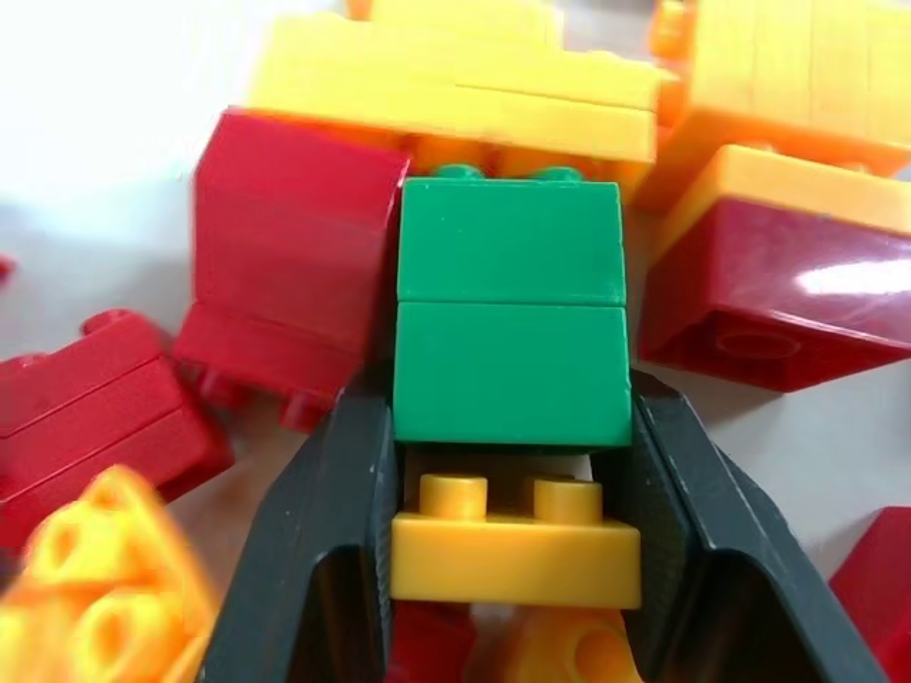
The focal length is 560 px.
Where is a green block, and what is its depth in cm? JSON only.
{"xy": [488, 373], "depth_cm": 7.5}
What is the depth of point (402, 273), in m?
0.080
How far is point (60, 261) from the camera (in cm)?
11.2
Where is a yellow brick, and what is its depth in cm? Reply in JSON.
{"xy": [558, 555], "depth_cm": 6.8}
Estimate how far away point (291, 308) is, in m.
0.089
